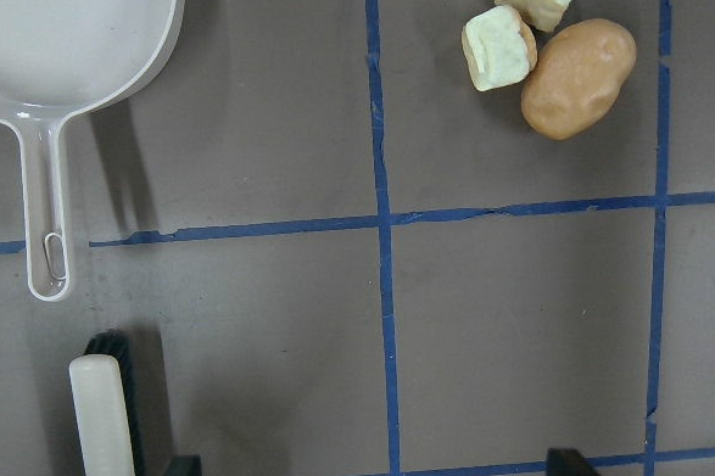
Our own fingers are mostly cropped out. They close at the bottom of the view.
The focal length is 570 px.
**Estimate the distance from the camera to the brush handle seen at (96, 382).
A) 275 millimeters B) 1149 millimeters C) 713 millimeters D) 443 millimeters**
D) 443 millimeters

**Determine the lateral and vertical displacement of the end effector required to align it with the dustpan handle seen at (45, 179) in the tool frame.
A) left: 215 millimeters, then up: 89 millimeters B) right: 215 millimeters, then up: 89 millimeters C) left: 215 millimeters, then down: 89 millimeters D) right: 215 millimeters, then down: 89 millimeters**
A) left: 215 millimeters, then up: 89 millimeters

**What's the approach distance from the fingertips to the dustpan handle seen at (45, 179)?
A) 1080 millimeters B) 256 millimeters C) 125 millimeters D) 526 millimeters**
B) 256 millimeters

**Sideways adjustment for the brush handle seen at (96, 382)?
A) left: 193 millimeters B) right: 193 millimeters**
A) left: 193 millimeters

